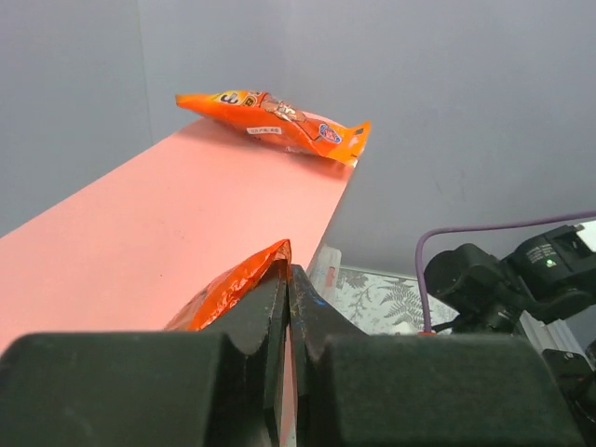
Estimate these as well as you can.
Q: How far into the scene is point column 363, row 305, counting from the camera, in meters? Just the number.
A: 0.68
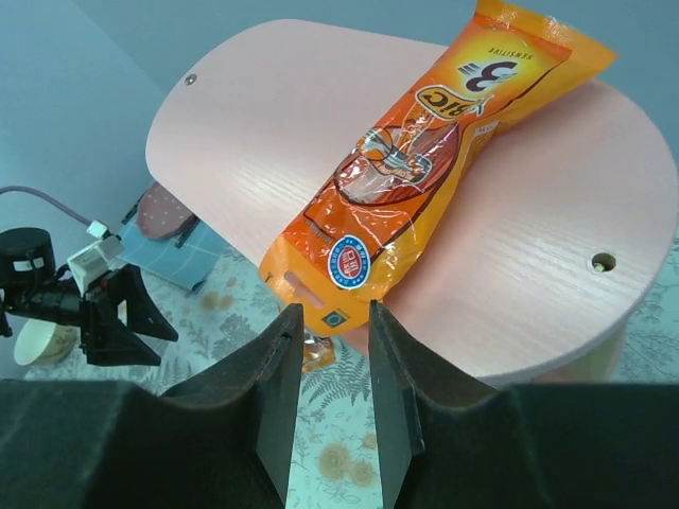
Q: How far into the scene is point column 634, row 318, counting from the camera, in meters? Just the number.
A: 0.46
